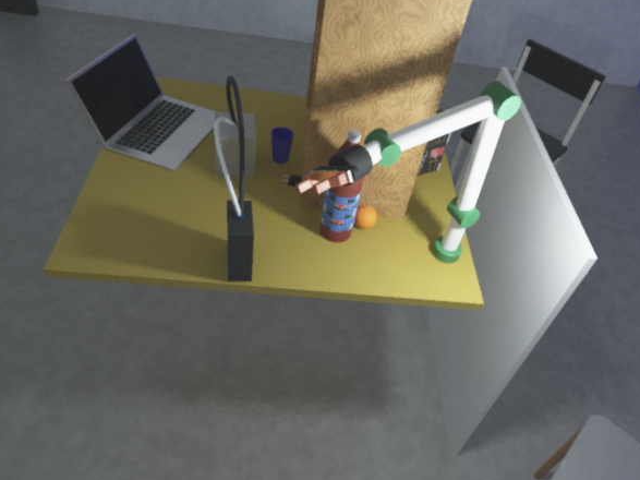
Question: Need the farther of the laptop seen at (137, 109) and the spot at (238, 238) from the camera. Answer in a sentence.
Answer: Given the laptop seen at (137, 109) and the spot at (238, 238), the farther one from the lens is the laptop seen at (137, 109).

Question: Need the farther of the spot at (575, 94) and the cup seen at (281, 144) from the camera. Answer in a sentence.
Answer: Given the spot at (575, 94) and the cup seen at (281, 144), the farther one from the lens is the spot at (575, 94).

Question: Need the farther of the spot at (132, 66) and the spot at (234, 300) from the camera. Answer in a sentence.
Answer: Given the spot at (132, 66) and the spot at (234, 300), the farther one from the lens is the spot at (234, 300).

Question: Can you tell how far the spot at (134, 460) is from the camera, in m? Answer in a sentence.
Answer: The spot at (134, 460) sits 1.8 m from the camera.

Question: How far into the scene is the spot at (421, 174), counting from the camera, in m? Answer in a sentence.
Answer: The z-distance from the camera to the spot at (421, 174) is 1.7 m.

